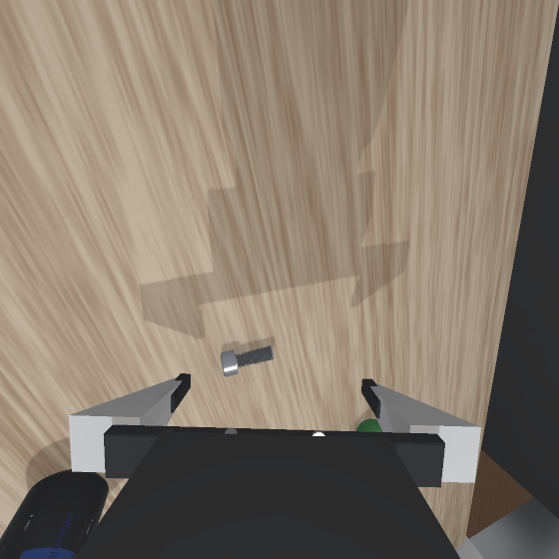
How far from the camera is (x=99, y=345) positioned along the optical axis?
0.539ft

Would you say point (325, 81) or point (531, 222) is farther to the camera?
point (531, 222)

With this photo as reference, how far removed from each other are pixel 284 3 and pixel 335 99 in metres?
0.056

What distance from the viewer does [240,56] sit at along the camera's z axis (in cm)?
13.8

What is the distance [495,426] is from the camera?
1.899 feet

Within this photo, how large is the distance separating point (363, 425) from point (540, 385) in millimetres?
463

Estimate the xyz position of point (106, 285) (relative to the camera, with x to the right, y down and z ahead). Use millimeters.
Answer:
(-111, 4, 154)

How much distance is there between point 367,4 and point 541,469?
835mm

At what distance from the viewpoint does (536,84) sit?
20.1 cm

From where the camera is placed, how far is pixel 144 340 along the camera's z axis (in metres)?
0.172

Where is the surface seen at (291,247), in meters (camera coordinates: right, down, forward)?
(0.010, -0.025, 0.183)

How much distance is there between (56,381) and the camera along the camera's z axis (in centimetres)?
16.4

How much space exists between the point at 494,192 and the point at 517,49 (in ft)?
0.346

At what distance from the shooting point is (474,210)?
0.224 meters

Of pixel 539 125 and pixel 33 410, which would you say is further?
pixel 539 125

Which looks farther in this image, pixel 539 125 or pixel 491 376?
pixel 539 125

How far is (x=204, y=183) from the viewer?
15.3 cm
